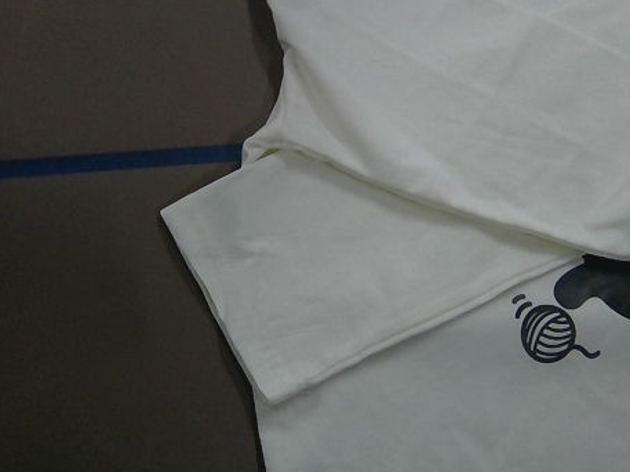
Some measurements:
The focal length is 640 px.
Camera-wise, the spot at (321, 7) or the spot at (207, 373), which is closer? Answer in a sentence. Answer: I'd say the spot at (207, 373).
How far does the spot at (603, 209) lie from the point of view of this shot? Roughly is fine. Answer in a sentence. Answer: I'd say 0.37 m.
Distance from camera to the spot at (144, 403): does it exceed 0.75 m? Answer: No
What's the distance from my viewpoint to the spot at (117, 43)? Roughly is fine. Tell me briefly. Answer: Depth: 0.35 m.
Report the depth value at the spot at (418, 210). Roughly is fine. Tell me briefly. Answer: 0.36 m or so.
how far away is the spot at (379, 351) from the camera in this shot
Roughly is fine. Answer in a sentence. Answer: The camera is 0.34 m from the spot at (379, 351).
